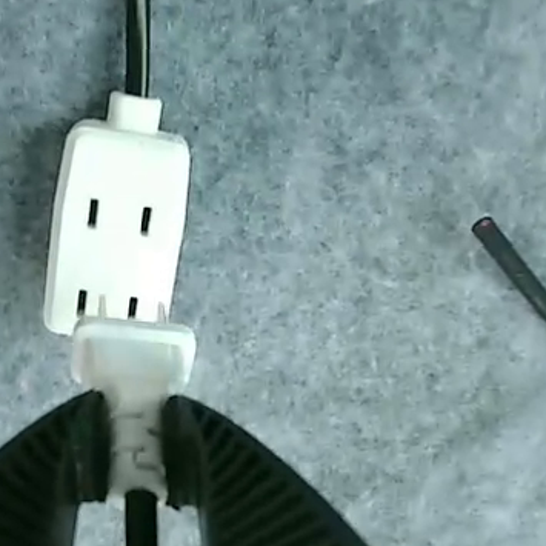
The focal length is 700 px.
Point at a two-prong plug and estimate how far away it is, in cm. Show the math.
Position in the image: (131, 359)
Edges: (115, 496), (136, 321)
Apparent size = sqrt((136 - 115)^2 + (496 - 321)^2) = 176 px
Actual size: about 3.4 cm
Depth = focal length * actual size / apparent size = 700 * 3.4 / 176 = 13.5 cm
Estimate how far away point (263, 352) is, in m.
0.213
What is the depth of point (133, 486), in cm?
12.3
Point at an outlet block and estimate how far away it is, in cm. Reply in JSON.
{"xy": [119, 219], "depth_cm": 17.1}
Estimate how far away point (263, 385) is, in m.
0.216
